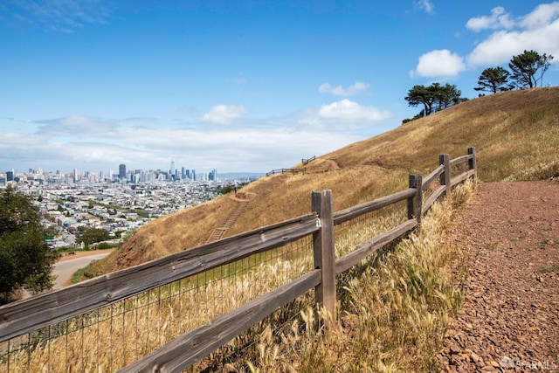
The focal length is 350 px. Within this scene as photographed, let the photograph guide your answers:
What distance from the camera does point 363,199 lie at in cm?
2898

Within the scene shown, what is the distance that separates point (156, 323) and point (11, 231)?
147 feet

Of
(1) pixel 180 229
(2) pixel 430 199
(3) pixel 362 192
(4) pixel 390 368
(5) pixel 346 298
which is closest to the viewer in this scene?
(4) pixel 390 368

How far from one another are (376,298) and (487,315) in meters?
1.25

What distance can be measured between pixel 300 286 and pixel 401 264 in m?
2.38

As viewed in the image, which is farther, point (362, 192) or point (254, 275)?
point (362, 192)

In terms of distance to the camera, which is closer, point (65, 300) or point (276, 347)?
point (65, 300)

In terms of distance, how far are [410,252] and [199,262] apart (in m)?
3.82

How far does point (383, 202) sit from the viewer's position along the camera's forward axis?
595cm

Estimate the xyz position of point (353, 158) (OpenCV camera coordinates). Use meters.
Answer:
(10.44, -3.95, 49.78)

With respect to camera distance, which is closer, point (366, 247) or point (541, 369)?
point (541, 369)

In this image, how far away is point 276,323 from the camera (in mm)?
4004

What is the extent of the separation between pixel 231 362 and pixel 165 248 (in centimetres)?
3844

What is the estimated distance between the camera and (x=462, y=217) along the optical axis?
8.27m

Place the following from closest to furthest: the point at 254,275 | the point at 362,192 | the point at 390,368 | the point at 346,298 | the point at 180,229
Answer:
the point at 390,368 → the point at 346,298 → the point at 254,275 → the point at 362,192 → the point at 180,229

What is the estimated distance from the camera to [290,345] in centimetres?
355

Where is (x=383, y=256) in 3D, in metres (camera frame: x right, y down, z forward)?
(1.75, 1.17, 5.90)

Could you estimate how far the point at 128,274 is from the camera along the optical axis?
2.30m

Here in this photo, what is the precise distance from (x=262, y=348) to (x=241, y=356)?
0.51 m

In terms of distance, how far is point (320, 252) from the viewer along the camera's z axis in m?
4.12

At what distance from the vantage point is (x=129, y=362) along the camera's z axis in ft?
11.3

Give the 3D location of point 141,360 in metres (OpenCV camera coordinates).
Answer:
(-0.89, 1.12, 2.28)

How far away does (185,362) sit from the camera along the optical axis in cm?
254
